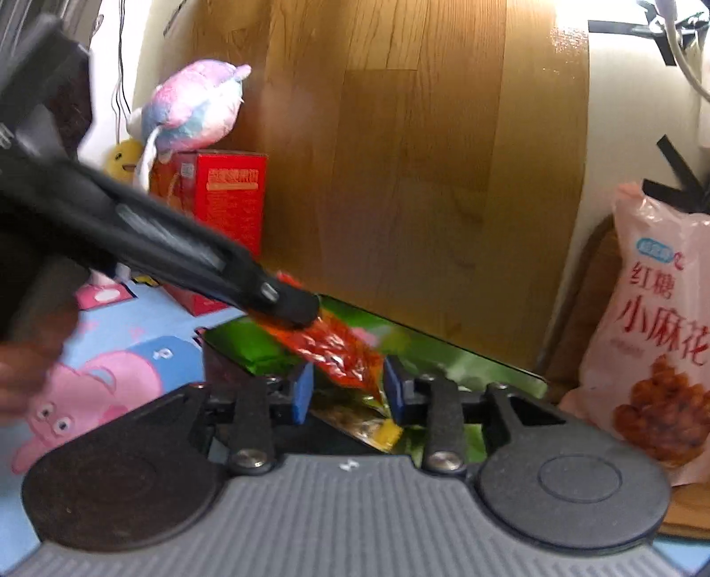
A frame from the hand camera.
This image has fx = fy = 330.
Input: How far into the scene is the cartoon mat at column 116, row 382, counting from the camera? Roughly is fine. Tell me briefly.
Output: 237 millimetres or so.
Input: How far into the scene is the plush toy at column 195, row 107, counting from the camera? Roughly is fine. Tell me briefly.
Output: 340 millimetres or so.
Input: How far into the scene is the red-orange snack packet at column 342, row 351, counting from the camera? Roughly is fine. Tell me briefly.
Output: 146 millimetres or so.
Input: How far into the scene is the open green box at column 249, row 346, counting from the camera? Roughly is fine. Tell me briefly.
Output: 181 millimetres or so.
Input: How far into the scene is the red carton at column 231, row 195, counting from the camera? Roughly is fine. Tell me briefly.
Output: 361 millimetres or so.
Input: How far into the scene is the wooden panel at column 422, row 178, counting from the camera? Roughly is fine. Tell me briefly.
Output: 317 millimetres or so.
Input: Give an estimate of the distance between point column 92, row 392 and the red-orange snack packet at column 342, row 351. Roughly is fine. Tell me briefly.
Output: 239 millimetres
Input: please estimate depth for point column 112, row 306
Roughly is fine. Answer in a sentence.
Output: Point column 112, row 306 sits about 354 millimetres away.
